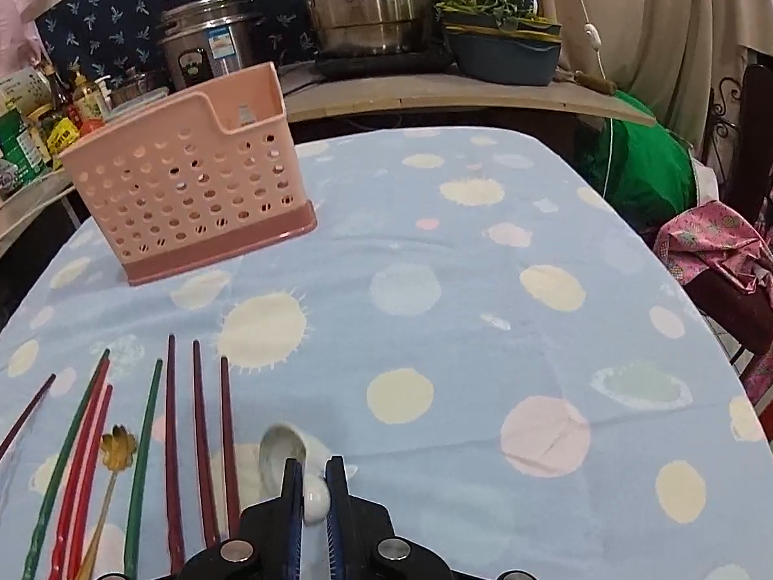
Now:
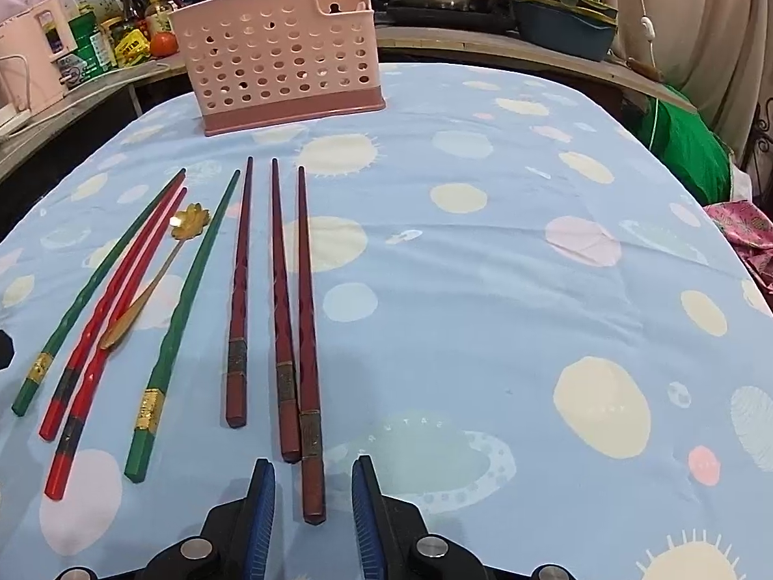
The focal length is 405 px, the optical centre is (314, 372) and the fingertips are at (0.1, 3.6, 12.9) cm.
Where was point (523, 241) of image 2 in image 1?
[474, 461]
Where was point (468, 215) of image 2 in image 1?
[412, 428]
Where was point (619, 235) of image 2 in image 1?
[589, 408]
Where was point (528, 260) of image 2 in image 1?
[478, 493]
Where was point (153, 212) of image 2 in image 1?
[83, 419]
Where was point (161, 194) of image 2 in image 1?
[88, 392]
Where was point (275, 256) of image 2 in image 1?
[205, 517]
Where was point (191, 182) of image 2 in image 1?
[115, 373]
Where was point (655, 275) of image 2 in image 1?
[628, 458]
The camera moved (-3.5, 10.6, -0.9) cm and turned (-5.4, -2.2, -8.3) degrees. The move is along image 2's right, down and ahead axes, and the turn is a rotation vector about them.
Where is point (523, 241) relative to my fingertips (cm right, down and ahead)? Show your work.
Match in image 1: (474, 461)
Lens distortion: too large to triangulate
Depth: about 18.7 cm
Right of the camera: about 11.2 cm
Down from the camera: about -7.0 cm
From the fingertips = (right, down, depth) - fingertips = (11.2, -7.0, 18.7) - (0.1, 3.6, 12.9) = (11.1, -10.6, 5.8) cm
Between the fingers? no
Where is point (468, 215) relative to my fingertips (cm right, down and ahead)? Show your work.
Match in image 1: (412, 428)
Lens distortion: too large to triangulate
Depth: about 20.6 cm
Right of the camera: about 8.8 cm
Down from the camera: about -8.9 cm
From the fingertips = (right, down, depth) - fingertips = (8.8, -8.9, 20.6) - (0.1, 3.6, 12.9) = (8.7, -12.5, 7.7) cm
Between the fingers? no
